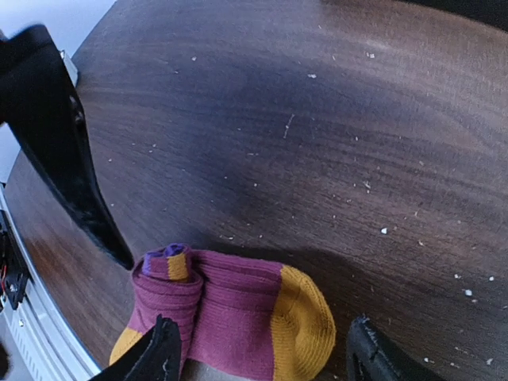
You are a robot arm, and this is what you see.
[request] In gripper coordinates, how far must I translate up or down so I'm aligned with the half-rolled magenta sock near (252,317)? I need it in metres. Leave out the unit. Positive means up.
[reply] -0.029
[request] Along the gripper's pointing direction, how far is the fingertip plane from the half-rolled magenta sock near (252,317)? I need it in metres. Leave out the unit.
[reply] 0.031
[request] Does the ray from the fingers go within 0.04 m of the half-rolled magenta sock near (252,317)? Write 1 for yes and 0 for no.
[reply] 1
